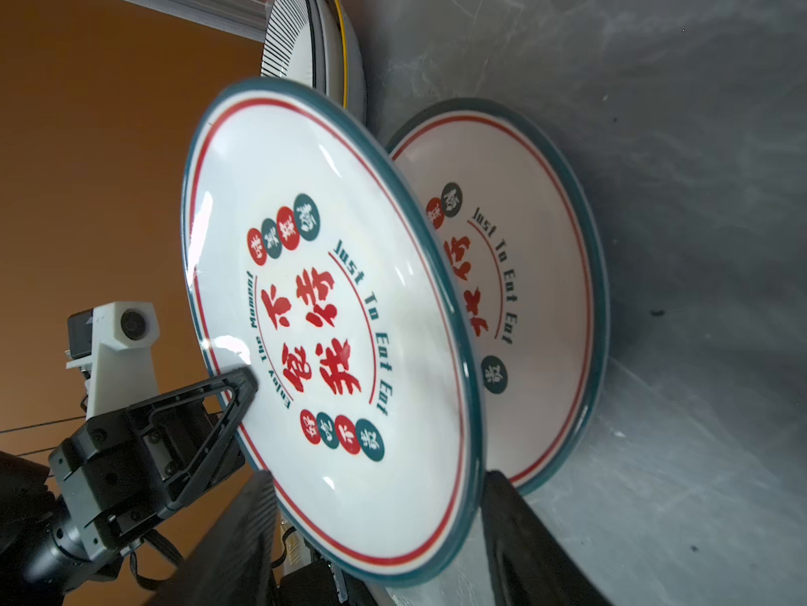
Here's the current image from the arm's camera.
L/R of the lettered plate at (325, 299) w.r.t. gripper = Left
wrist frame vert delta from the gripper axis to the lettered plate at (325, 299) = 2.3 cm up
jaw tips to the lettered plate at (325, 299) forward along the approach axis = 6.4 cm
